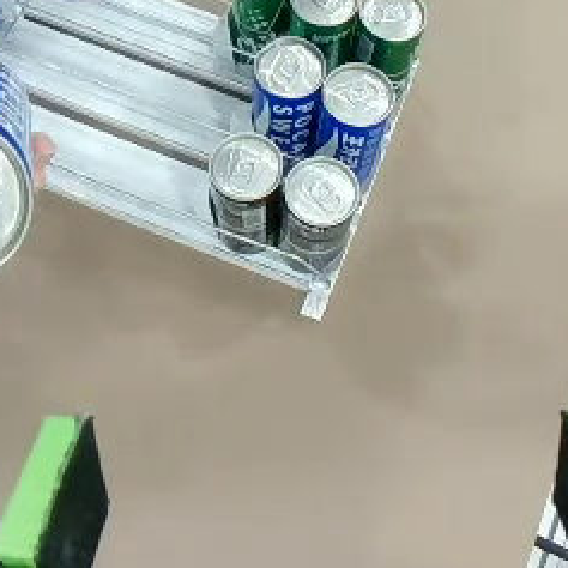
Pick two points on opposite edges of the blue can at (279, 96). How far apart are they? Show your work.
True span ≈ 4.4 cm
Edges: (255, 93), (317, 103)
Span in the image = √((317 - 255)² + (103 - 93)²) = 63 px
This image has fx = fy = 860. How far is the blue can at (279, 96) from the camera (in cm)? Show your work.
Depth = focal length × true span / span in the image = 860 × 4.4 / 63 = 60.1 cm
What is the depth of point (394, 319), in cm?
68.3
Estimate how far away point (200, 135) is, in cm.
72.9
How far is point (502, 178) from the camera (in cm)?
74.7
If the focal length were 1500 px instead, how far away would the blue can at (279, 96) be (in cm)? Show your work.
Depth = focal length × true span / span in the image = 1500 × 4.4 / 63 = 104.8 cm
